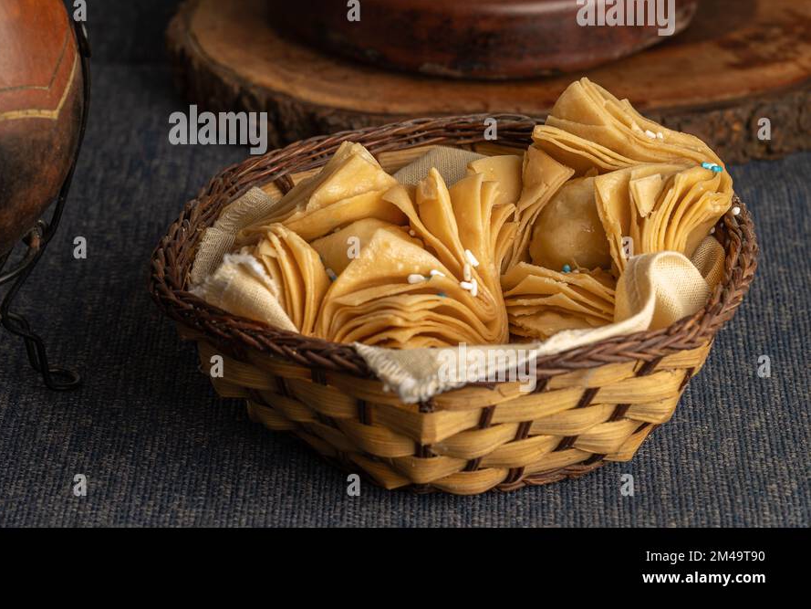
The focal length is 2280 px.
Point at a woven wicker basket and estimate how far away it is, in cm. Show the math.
Pixel: (468, 414)
Edge pixels: (155, 296), (677, 400)
Apparent size = sqrt((677 - 155)^2 + (400 - 296)^2) = 532 px
Physical size: about 15.3 cm
Depth = focal length * physical size / apparent size = 2280 * 15.3 / 532 = 65.6 cm
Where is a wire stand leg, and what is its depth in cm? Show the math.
Pixel: (46, 235)
Edge pixels: (32, 367), (86, 25)
Apparent size = sqrt((86 - 32)^2 + (367 - 25)^2) = 346 px
Physical size: about 11.2 cm
Depth = focal length * physical size / apparent size = 2280 * 11.2 / 346 = 73.8 cm
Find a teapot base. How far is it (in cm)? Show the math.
Pixel: (477, 12)
Edge pixels: (266, 8), (693, 15)
Apparent size = sqrt((693 - 266)^2 + (15 - 8)^2) = 427 px
Physical size: about 16.3 cm
Depth = focal length * physical size / apparent size = 2280 * 16.3 / 427 = 87.0 cm
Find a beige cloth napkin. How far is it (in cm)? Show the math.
Pixel: (460, 366)
Edge pixels: (190, 276), (697, 309)
Apparent size = sqrt((697 - 190)^2 + (309 - 276)^2) = 508 px
Physical size: about 14.8 cm
Depth = focal length * physical size / apparent size = 2280 * 14.8 / 508 = 66.4 cm
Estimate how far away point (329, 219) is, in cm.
70.3
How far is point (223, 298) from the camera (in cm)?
67.7
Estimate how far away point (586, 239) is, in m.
0.707
